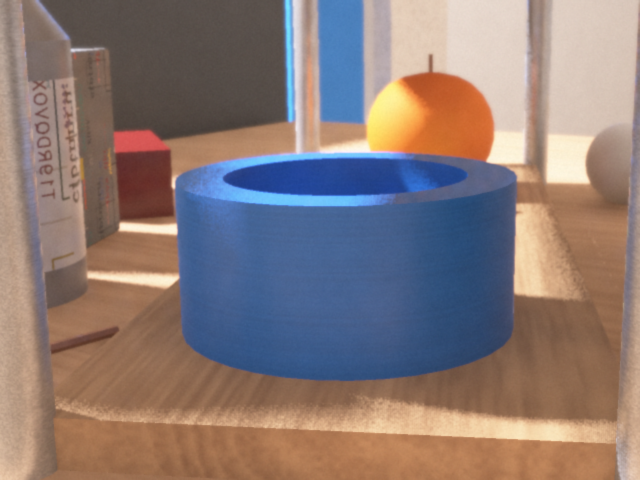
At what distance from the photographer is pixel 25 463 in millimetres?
238

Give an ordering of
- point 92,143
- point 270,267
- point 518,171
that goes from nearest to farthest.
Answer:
point 270,267, point 92,143, point 518,171

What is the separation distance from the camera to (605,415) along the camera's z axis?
0.238 metres

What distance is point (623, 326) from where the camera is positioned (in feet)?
0.706

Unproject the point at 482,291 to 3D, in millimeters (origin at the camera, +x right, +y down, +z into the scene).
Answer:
(46, 14, 275)

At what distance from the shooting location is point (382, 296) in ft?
0.851

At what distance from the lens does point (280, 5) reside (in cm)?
107.2

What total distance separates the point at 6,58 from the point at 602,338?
0.186 m

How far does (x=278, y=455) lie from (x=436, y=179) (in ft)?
0.414

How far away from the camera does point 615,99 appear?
180.38 inches

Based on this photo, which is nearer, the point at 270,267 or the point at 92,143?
the point at 270,267

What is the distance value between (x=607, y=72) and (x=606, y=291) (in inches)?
172.89

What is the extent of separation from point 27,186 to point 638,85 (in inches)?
5.42

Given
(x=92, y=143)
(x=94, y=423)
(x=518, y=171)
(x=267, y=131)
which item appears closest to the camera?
(x=94, y=423)

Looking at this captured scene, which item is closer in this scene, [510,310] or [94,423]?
[94,423]

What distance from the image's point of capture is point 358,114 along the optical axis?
2115 mm

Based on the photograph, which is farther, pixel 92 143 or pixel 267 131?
pixel 267 131

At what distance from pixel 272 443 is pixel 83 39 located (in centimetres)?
69.3

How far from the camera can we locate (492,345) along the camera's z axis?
0.928 feet

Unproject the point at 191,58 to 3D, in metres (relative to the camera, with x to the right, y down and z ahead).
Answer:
(-0.128, -0.180, 0.971)

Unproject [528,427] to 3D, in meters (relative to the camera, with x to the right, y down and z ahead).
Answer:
(0.049, 0.044, 0.232)

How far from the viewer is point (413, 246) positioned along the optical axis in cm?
25.8

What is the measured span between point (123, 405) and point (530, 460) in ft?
0.335
